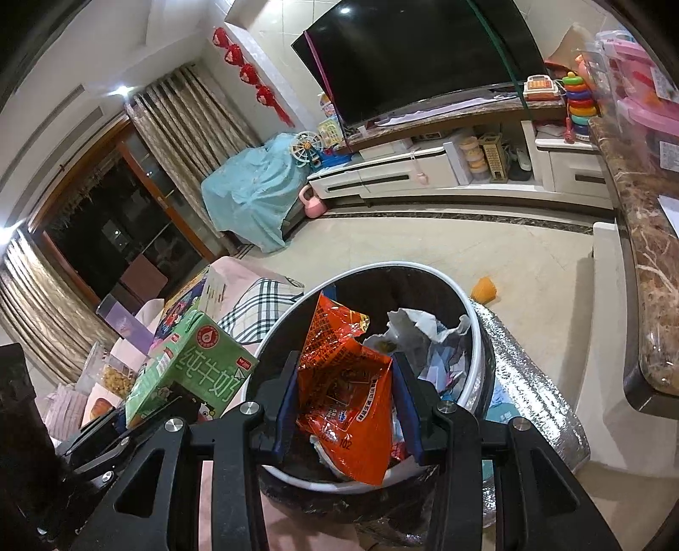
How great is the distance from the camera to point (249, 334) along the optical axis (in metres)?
0.333

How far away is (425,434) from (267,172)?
6.769 feet

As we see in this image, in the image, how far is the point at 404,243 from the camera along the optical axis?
45.77 inches

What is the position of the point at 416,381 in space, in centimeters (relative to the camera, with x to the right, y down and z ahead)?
(2.7, 3.4, 9.1)

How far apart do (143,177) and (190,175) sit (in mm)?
575

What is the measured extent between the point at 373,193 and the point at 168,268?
3329 mm

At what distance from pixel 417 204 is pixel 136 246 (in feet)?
11.843

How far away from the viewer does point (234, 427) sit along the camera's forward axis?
0.218 feet

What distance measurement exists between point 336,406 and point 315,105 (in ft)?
6.878

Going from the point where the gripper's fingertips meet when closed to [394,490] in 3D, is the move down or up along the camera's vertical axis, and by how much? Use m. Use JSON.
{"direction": "down", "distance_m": 0.074}

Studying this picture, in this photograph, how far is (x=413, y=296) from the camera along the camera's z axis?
241 mm

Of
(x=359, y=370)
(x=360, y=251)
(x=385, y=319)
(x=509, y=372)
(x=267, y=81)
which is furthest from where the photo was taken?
(x=267, y=81)

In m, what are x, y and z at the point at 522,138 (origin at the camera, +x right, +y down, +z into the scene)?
(0.764, -0.658, 0.785)

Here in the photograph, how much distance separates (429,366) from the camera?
0.441 ft

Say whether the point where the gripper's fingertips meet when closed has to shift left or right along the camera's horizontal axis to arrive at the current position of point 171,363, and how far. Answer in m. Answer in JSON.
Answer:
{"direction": "left", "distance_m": 0.092}

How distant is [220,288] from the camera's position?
20.05 inches

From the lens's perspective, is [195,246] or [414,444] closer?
[414,444]

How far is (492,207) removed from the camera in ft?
3.212

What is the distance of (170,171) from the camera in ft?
6.375

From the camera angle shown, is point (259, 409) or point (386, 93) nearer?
point (259, 409)

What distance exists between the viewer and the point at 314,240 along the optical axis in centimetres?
172.6

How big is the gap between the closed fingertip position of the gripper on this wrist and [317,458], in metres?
0.135

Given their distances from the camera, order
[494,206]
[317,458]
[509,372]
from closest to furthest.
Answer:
[317,458], [509,372], [494,206]

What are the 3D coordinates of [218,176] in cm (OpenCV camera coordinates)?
(-118.0, -106.6, 206.6)

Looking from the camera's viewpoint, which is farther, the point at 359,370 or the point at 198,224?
the point at 198,224

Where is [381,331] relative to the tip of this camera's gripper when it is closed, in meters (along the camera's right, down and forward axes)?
(0.039, 0.008, 0.156)

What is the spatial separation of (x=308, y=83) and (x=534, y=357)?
2.056 m
